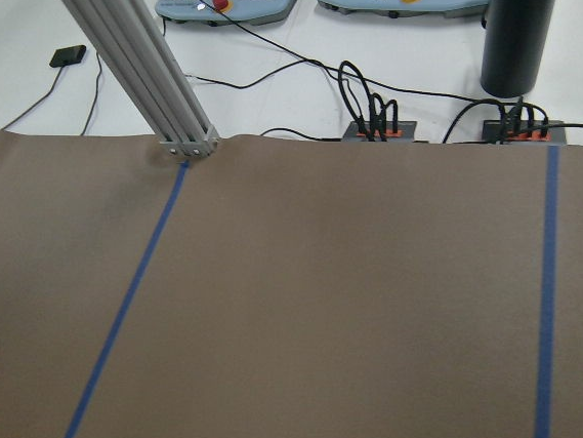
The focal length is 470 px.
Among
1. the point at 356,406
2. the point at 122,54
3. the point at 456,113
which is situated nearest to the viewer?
the point at 356,406

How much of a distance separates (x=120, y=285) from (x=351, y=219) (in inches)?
10.33

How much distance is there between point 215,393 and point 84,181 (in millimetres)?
349

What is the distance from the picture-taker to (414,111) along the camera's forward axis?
0.669 meters

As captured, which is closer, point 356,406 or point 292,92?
point 356,406

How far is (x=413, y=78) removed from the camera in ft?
2.304

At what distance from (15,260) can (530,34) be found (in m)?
0.676

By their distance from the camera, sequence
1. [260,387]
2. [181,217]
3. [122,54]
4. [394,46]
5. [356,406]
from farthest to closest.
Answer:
[394,46]
[181,217]
[122,54]
[260,387]
[356,406]

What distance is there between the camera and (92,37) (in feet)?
1.473

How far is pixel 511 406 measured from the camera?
0.363 m

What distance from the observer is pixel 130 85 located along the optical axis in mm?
500

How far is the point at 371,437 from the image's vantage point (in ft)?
1.235

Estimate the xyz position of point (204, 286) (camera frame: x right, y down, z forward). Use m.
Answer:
(-0.090, 0.070, 0.488)

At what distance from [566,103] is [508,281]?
0.326 meters

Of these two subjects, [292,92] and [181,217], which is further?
[292,92]

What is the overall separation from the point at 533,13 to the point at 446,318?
0.370m

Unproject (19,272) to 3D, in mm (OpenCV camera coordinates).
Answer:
(-328, 64, 564)

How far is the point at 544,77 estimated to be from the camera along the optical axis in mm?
640

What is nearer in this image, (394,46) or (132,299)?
(132,299)

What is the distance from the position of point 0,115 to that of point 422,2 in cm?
82.7

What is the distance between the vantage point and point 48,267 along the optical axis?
0.557m

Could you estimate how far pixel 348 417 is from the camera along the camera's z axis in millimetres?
388

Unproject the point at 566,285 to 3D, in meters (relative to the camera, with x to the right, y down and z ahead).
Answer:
(0.230, 0.056, 0.399)
